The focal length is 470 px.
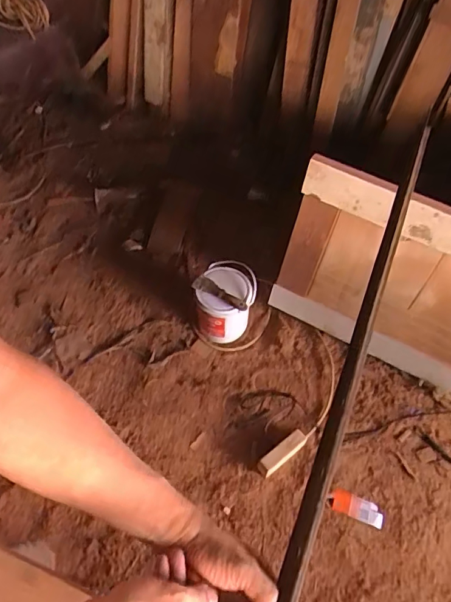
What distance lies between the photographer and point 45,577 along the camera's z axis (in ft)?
1.50

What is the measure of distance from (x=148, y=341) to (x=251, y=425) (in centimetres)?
45.7

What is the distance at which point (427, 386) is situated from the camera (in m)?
1.51

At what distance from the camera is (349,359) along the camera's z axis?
0.56 meters

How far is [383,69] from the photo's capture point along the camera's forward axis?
205.3cm

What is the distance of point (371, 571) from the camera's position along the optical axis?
3.959 feet

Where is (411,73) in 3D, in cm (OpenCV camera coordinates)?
(78.0, -95.3, 195.5)

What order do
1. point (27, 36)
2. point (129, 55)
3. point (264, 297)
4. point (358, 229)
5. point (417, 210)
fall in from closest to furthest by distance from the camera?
point (417, 210) < point (358, 229) < point (264, 297) < point (27, 36) < point (129, 55)

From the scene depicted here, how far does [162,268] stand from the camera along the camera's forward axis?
1567 millimetres

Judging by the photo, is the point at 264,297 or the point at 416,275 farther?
the point at 264,297

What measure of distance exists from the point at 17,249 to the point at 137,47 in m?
1.10

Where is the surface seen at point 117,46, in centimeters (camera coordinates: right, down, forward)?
(-50.0, -118.0, 216.5)

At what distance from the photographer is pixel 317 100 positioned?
2.14 m

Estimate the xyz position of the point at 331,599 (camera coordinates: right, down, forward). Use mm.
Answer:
(269, 757, 1184)

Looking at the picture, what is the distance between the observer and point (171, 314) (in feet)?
5.36

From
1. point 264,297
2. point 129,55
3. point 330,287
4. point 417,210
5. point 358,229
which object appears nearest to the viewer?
point 417,210

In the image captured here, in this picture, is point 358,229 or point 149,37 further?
point 149,37

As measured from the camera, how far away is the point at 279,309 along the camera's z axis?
5.377 ft

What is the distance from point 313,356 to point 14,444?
1300 mm

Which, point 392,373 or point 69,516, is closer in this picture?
point 69,516

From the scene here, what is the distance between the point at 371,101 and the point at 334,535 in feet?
6.37

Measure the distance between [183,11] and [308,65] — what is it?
691 millimetres

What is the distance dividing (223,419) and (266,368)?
0.23m
